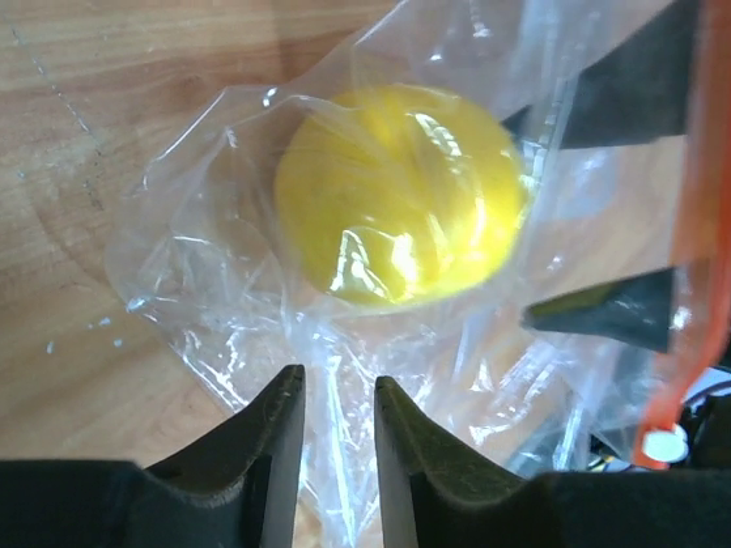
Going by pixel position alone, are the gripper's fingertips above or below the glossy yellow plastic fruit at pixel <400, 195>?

Below

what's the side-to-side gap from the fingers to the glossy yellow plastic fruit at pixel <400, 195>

Right: 17 mm

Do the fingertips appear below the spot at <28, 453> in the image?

No

